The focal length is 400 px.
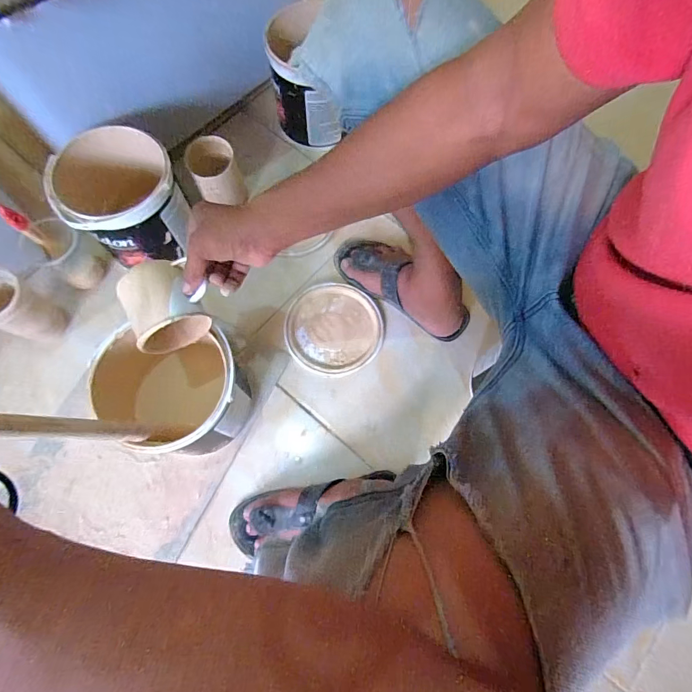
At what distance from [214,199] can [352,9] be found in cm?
42.5

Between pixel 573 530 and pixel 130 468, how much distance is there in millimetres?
634

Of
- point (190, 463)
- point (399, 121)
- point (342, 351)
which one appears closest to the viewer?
point (399, 121)

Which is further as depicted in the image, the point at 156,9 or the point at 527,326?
the point at 156,9

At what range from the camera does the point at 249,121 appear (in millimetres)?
856

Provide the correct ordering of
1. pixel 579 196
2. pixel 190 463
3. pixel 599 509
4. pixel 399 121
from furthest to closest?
pixel 190 463 → pixel 579 196 → pixel 399 121 → pixel 599 509

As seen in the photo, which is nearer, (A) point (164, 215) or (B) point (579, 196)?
(B) point (579, 196)

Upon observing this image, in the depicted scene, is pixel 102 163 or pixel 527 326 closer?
pixel 527 326

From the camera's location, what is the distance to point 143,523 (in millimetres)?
630

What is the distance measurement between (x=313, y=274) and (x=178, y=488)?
17.35 inches

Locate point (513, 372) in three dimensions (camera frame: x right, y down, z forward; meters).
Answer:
(0.153, 0.024, 0.367)

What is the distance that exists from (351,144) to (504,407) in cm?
26.9

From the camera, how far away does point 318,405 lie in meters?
0.70

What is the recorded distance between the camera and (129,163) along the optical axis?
0.69m

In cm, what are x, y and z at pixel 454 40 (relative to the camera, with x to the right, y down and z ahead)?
(9.9, -27.9, 36.6)

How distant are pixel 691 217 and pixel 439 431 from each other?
523mm

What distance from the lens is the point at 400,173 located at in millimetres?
363

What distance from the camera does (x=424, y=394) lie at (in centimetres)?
70.4

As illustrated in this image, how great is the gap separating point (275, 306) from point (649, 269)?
0.60m

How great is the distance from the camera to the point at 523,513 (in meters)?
0.22

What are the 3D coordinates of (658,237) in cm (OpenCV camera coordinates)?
(18.3, -6.3, 23.6)

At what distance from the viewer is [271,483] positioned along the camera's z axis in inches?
25.90

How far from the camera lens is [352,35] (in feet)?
1.23
